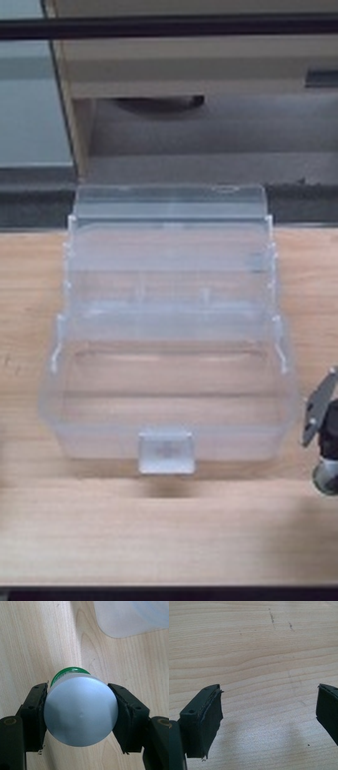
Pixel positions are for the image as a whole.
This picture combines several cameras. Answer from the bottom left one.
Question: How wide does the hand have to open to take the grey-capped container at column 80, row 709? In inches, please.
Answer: ~1.6 inches

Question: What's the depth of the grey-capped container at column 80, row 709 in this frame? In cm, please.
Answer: ~8.1 centimetres

